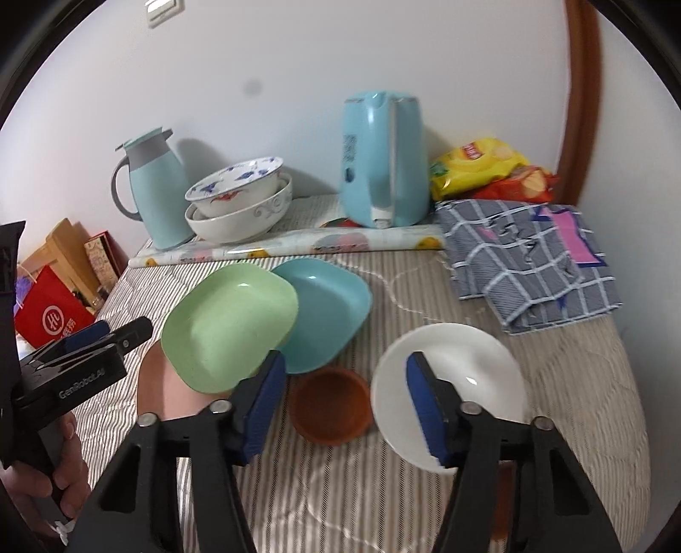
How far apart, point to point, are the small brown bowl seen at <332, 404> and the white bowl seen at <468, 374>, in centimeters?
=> About 12.5 centimeters.
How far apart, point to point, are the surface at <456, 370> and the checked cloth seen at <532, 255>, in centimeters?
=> About 20.0 centimeters.
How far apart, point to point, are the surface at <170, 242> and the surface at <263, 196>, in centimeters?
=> About 23.7 centimeters.
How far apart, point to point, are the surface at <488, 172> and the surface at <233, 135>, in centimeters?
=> About 46.9 centimeters.
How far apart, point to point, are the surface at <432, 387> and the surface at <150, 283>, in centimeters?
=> About 49.6 centimeters.
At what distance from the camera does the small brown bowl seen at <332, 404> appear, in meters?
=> Somewhere near 0.222 meters.
